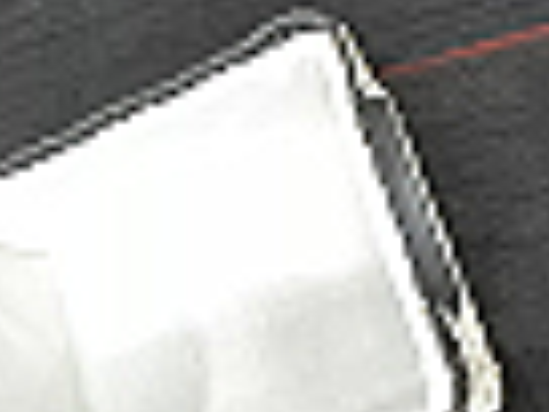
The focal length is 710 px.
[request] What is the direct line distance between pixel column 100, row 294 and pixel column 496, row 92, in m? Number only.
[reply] 0.403
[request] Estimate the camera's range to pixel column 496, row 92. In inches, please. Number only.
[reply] 23.5
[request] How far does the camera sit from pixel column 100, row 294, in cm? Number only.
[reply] 68.1
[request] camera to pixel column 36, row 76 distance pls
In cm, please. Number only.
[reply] 79.8
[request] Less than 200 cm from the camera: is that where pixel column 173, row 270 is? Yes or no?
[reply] yes
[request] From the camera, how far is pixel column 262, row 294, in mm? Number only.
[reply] 619
